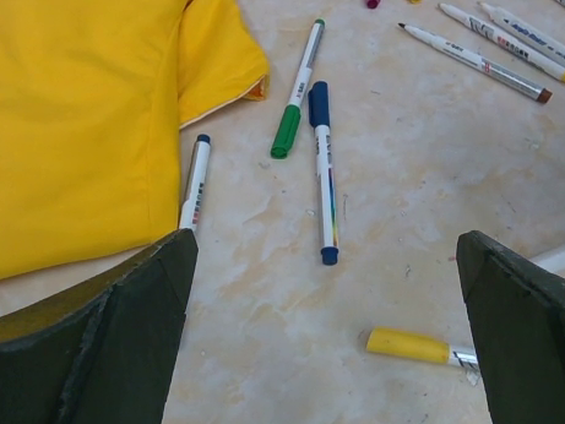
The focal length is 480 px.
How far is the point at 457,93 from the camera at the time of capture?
350mm

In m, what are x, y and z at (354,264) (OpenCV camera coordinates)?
(0.043, 0.030, 0.281)

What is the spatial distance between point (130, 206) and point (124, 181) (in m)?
0.02

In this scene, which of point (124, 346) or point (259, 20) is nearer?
point (124, 346)

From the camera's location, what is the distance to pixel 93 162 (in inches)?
11.31

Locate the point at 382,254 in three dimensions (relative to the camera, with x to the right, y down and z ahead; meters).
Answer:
(0.060, 0.025, 0.283)

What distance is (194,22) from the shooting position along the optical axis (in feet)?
1.21

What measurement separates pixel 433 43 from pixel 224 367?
11.37 inches

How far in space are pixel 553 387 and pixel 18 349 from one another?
0.287 feet

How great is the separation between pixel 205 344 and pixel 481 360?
167 millimetres

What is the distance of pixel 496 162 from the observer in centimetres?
31.6

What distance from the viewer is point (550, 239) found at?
0.934ft

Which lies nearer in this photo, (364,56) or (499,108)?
(499,108)

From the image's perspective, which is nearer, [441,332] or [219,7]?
[441,332]

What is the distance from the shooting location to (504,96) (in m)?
0.35

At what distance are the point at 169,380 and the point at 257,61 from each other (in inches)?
9.94

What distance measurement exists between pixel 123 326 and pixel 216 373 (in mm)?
161

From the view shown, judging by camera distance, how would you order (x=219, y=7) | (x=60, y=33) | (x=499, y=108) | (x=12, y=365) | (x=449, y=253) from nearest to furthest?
(x=12, y=365) < (x=449, y=253) < (x=60, y=33) < (x=499, y=108) < (x=219, y=7)

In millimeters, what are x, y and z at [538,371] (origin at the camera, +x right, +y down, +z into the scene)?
(50, 31, 91)

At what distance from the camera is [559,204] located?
0.976ft

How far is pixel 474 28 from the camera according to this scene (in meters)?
0.38

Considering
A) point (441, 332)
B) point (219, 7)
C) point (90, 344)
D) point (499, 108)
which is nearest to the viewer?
point (90, 344)

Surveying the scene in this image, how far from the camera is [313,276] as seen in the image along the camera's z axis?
27.8 centimetres
